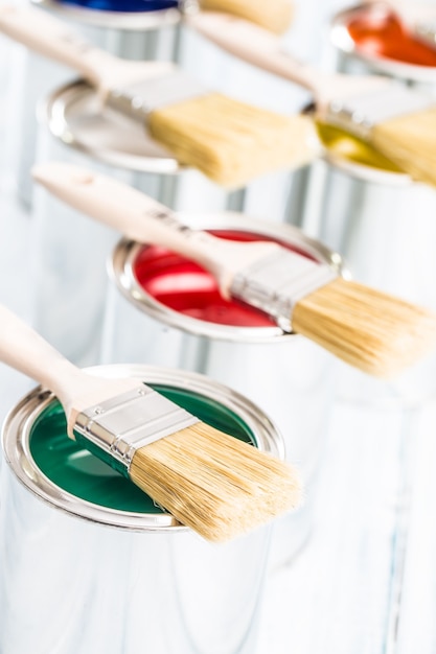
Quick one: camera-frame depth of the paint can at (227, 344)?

Approximately 87.3 cm.

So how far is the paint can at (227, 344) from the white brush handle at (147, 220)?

Approximately 8.9 cm.

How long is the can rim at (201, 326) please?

Approximately 10.4 cm.

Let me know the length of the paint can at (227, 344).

Approximately 13.3 cm.

